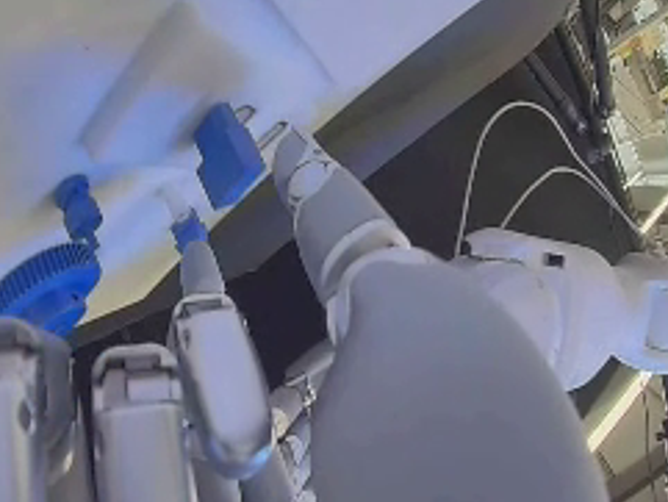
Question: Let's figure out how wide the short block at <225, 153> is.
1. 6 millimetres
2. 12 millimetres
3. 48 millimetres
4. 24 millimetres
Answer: 4. 24 millimetres

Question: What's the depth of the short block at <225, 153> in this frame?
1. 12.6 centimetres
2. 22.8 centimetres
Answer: 1. 12.6 centimetres

